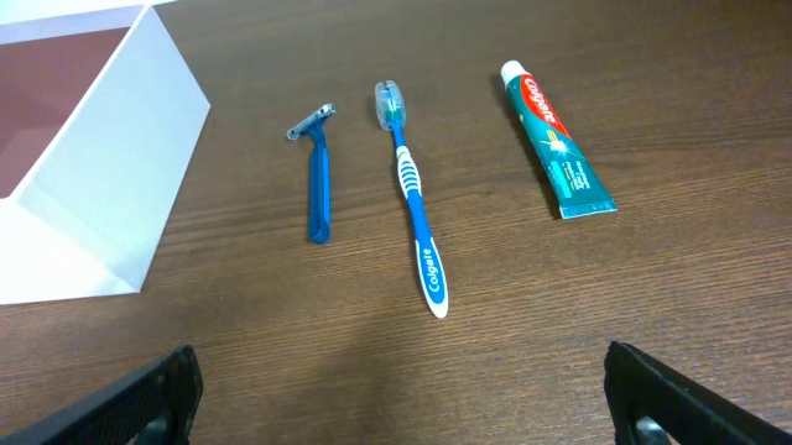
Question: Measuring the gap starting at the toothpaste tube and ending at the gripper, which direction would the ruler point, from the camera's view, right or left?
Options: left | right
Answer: left

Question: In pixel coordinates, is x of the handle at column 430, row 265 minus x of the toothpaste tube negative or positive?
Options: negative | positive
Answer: negative

